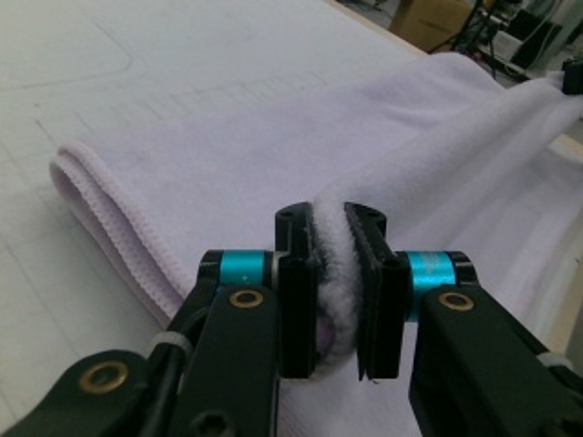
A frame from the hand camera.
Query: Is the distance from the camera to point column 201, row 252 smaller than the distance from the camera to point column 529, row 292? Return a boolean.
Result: True
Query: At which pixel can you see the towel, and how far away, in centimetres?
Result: column 266, row 155, 22 cm
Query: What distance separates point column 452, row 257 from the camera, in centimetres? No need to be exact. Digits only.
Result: 8
